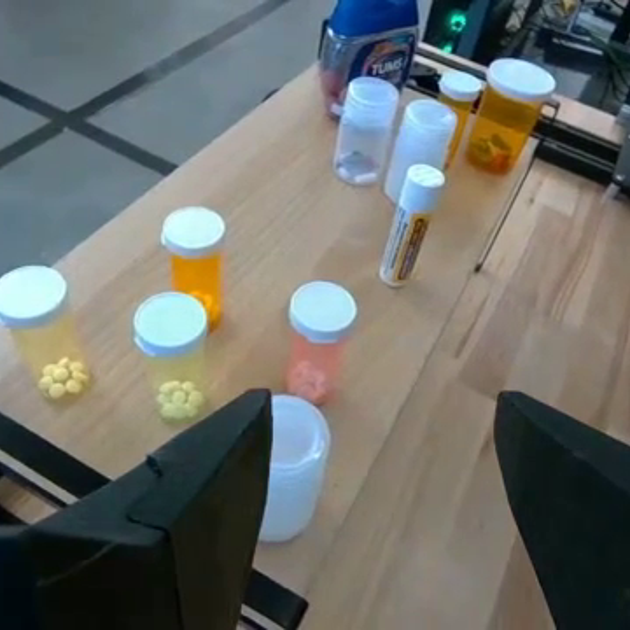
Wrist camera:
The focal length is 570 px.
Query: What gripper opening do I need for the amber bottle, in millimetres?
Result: Approx. 40 mm
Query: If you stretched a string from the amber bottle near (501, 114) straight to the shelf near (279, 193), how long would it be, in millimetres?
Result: Approx. 161 mm
